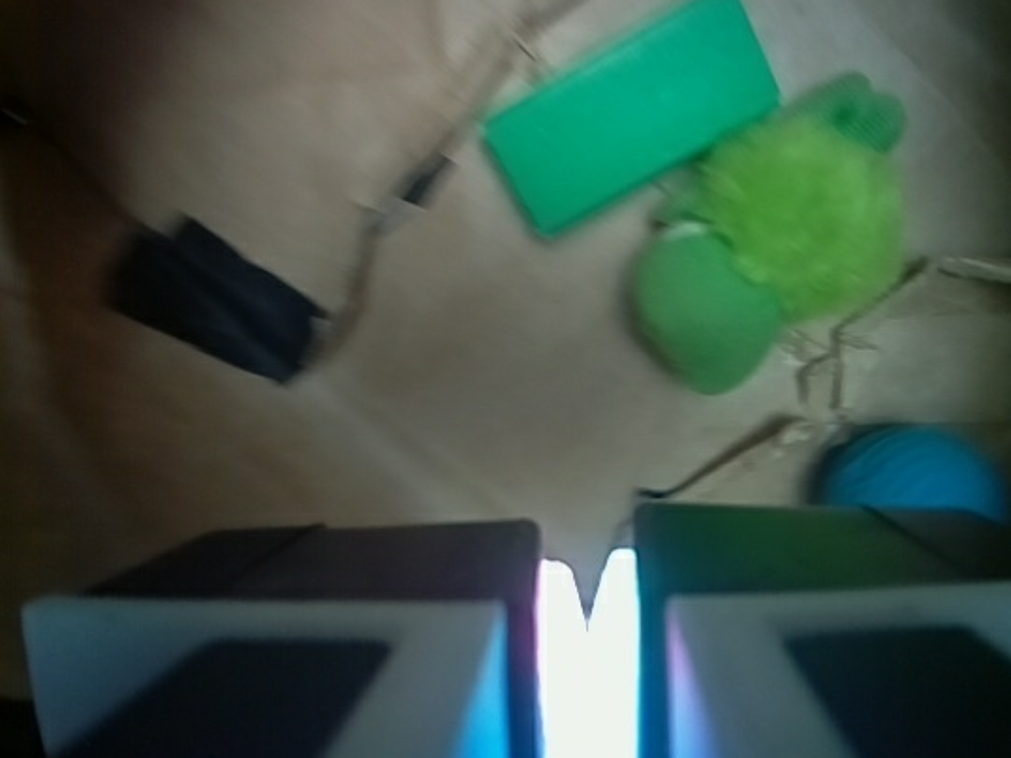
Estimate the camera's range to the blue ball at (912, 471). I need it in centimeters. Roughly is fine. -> 14
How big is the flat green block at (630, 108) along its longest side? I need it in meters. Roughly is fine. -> 0.06
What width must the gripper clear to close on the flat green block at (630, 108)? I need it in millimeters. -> 30
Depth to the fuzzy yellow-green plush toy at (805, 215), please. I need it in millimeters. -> 117
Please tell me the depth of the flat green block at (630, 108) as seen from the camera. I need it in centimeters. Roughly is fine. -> 13
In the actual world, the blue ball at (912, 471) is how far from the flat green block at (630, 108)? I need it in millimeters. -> 106
